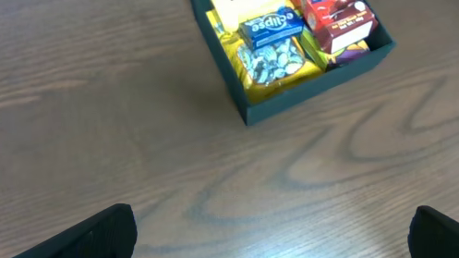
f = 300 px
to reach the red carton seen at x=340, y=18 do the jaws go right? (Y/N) Y
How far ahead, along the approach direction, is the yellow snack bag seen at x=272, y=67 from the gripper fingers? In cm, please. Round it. 31 cm
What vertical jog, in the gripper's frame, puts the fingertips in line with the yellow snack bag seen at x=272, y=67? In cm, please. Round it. down by 4 cm
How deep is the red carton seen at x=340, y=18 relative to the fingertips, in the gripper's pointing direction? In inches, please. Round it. 11 in
